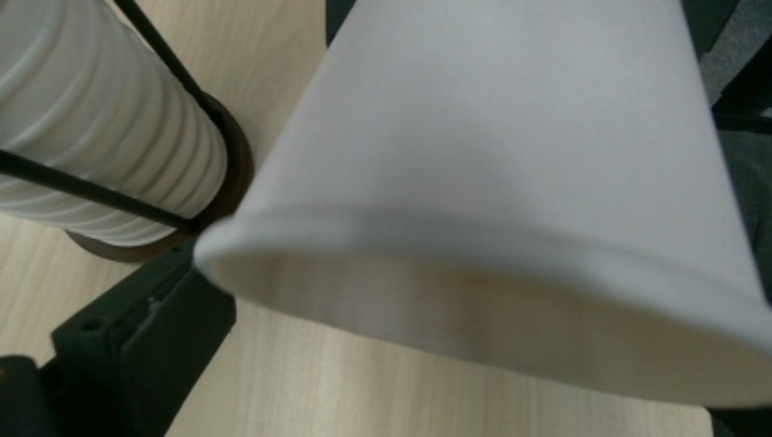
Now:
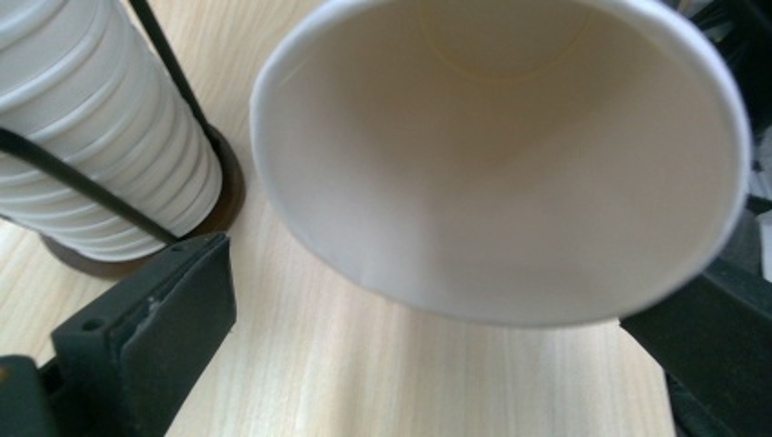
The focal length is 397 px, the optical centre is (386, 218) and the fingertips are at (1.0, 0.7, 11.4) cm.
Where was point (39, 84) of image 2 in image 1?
[3, 88]
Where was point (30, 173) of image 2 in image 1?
[15, 181]
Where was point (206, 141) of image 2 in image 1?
[205, 116]
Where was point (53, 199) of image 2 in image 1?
[51, 200]
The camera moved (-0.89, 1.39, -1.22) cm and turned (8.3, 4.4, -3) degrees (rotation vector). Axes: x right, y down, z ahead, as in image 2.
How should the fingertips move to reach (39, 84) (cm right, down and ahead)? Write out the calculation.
Match in image 1: (3, 88)
Lens distortion: small
Corrected for the turn = (3, 88) rotated by (-8.3, -4.4, 3) degrees = (-36, 120)
Shift in x = -36 - 39 = -75 px
Pixels from centre = -36 - 386 = -422 px
Depth = (focal length * move right - pixels from centre * move ahead) / shift = (397 * (-0.89) - (-422) * (-1.22)) / (-75) = (-353.33 - 514.84) / (-75) = -868.17 / (-75) = 11.6 cm
Right of the camera: about -10.3 cm
Down from the camera: about -4.0 cm
From the fingertips = (right, down, depth) - fingertips = (-10.3, -4.0, 11.6) - (1.0, 0.7, 11.4) = (-11.3, -4.7, 0.2) cm
Would closing now pinch that exact spot? no
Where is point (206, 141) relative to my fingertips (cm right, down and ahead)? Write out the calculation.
Match in image 1: (205, 116)
Lens distortion: small
Corrected for the turn = (205, 116) rotated by (-8.3, -4.4, 3) degrees = (177, 163)
Shift in x = 177 - 206 = -29 px
Pixels from centre = 177 - 386 = -209 px
Depth = (focal length * move right - pixels from centre * move ahead) / shift = (397 * (-0.89) - (-209) * (-1.22)) / (-29) = (-353.33 - 254.98) / (-29) = -608.31 / (-29) = 21.0 cm
Right of the camera = (x - centre x) * depth / focal length = (206 - 386) * 21.0 / 397 = -9.5 cm
Down from the camera = (y - centre y) * depth / focal length = (141 - 218) * 21.0 / 397 = -4.1 cm
From the fingertips = (right, down, depth) - fingertips = (-9.5, -4.1, 21.0) - (1.0, 0.7, 11.4) = (-10.5, -4.8, 9.6) cm
Would closing now pinch that exact spot? no
